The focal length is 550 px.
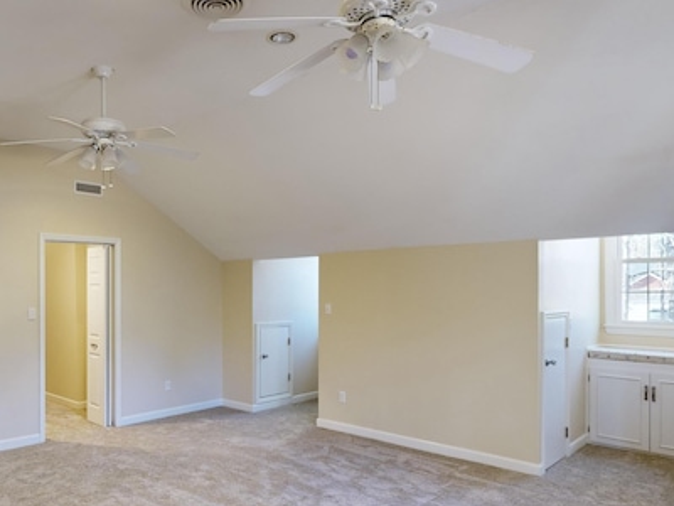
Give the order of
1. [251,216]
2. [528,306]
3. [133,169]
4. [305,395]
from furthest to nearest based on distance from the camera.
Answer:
[305,395] → [251,216] → [528,306] → [133,169]

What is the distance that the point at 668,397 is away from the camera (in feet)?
17.6

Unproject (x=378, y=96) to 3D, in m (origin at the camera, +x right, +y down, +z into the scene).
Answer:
(0.15, -0.59, 2.22)

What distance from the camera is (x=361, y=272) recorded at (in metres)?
5.78

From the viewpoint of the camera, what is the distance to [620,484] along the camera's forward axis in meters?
4.51

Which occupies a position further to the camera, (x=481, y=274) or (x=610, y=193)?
(x=481, y=274)

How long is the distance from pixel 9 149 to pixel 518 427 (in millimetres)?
5175

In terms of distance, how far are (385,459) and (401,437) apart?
52cm

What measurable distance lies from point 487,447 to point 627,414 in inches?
61.4

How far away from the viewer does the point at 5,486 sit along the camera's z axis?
3816mm

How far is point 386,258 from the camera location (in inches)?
221

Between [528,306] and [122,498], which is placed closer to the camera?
[122,498]

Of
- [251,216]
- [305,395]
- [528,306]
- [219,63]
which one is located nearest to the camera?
[219,63]

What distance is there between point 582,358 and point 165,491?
4085 millimetres

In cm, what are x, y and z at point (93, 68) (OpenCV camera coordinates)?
(-147, -111, 325)

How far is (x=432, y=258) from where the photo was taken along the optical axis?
5.30 m

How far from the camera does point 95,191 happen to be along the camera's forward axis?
563cm

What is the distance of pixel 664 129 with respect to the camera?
3.35 m

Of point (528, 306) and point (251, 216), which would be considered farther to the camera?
point (251, 216)

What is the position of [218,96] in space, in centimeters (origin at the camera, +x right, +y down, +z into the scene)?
(-83, -107, 383)

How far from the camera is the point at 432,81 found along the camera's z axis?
133 inches

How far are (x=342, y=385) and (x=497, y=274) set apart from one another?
200cm

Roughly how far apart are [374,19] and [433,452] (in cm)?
423
